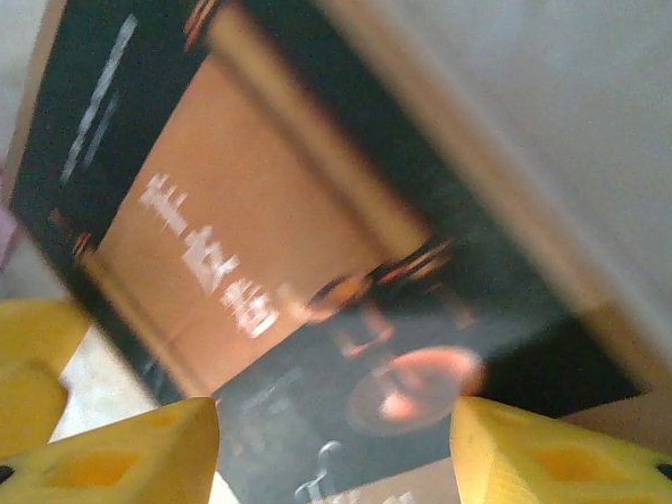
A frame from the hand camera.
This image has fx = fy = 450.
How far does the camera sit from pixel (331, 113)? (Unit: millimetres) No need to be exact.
Somewhere near 88 mm.
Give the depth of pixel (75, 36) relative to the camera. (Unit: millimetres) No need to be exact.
Maybe 112 mm.
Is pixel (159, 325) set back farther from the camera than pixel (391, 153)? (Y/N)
Y
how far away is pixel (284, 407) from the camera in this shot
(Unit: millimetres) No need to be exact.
Looks like 122 mm.
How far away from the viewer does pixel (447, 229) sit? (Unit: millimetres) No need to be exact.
Its depth is about 86 mm.
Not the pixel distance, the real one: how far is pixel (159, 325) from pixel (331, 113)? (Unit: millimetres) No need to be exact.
Around 88 mm, point to point.
